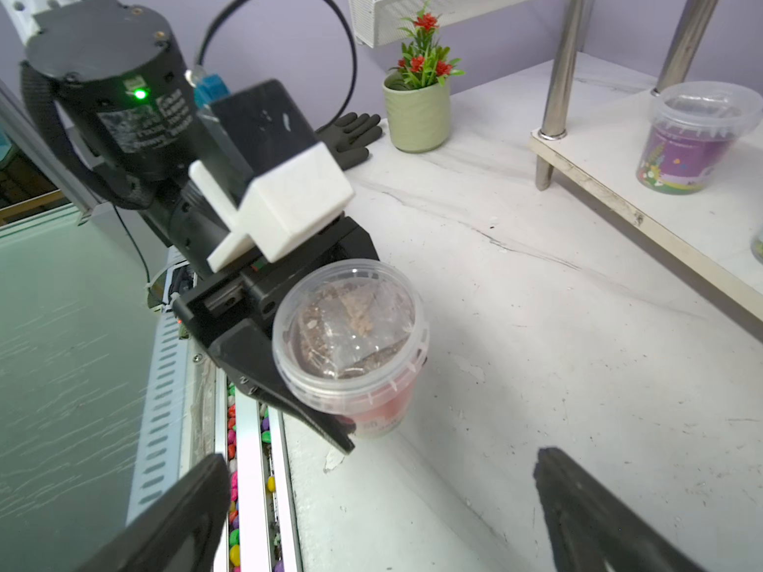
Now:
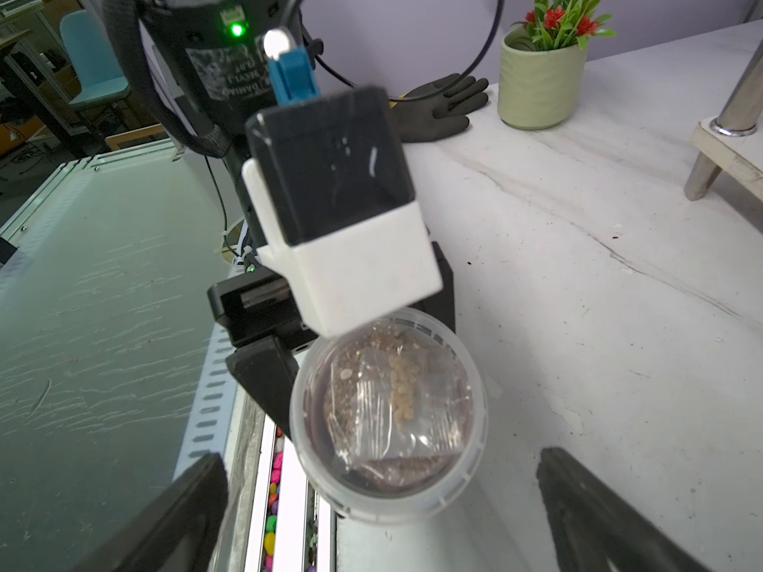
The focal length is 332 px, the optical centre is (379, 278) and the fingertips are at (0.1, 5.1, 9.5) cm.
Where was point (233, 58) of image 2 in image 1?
[140, 116]
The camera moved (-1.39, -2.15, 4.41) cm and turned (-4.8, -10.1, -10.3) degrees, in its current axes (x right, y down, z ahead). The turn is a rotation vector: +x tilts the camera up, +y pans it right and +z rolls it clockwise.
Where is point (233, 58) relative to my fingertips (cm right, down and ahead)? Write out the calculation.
In image 1: (140, 116)
Lens distortion: small, but non-square pixels can throw off triangulation
Estimated depth ≈ 12.0 cm
Right of the camera ≈ -5.3 cm
Down from the camera ≈ -7.4 cm
From the fingertips = (right, down, depth) - fingertips = (-5.3, -7.4, 12.0) - (0.1, 5.1, 9.5) = (-5.4, -12.5, 2.5) cm
Between the fingers? no
